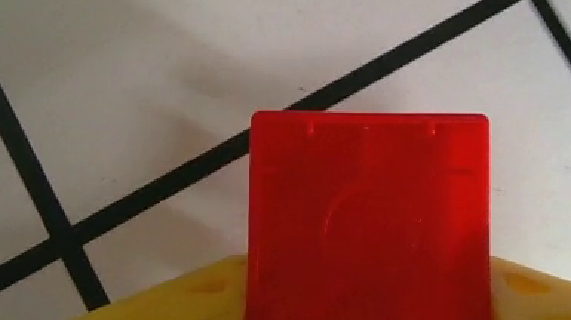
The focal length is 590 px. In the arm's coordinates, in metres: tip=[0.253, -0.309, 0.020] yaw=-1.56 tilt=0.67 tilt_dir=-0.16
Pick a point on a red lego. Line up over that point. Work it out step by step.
Red lego: pixel (368, 264)
Where the gripper would land: (356, 287)
Error right in the picture ≈ -0.007 m (measured in the arm's xy plane; from this camera angle, the point appears right of the landing spot)
Error up in the picture ≈ 0.009 m
Picture right, in the arm's axes = (cos(yaw), sin(yaw)) = (cos(-1.56), sin(-1.56)) = (0.011, -1.000)
Picture up, in the arm's axes = (-sin(yaw), cos(yaw)) = (1.000, 0.011)
Move = error right × picture right + error up × picture up = -0.007 × (0.011, -1.000) + 0.009 × (1.000, 0.011) = (0.009, 0.007) m
Target = tip + move = (0.253, -0.309) + (0.009, 0.007) = (0.262, -0.302) m
Length of the move = √(0.009² + 0.007²) = 0.011 m
Lined up to begin with (within 0.02 m)? 0.011 < 0.02, so yes
